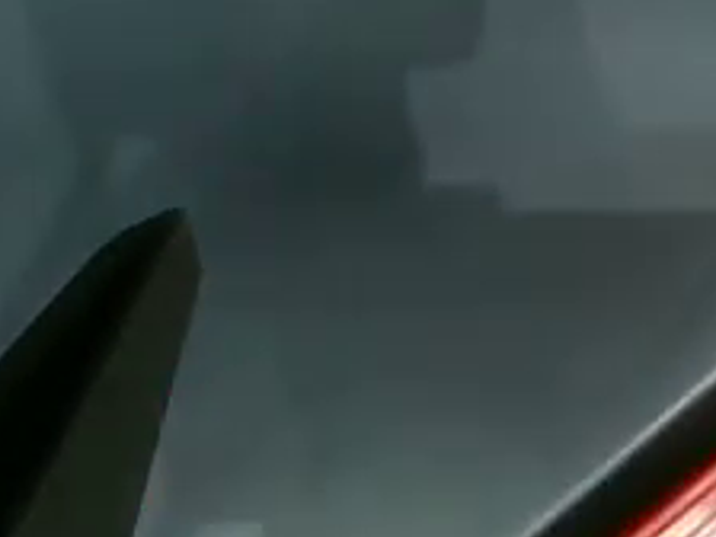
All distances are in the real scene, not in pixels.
The straight-line distance between the spot at pixel (481, 260) and the spot at pixel (592, 215) is 19 millimetres.
Seen from the camera, the spot at pixel (592, 215) lies at a depth of 163 millimetres.
Along the camera's viewing axis, the spot at pixel (701, 14) is 162 millimetres out.
The spot at pixel (560, 100) lies at roughly 164 millimetres from the camera.
The estimated depth of the spot at pixel (525, 365) from the camera is 163 millimetres.
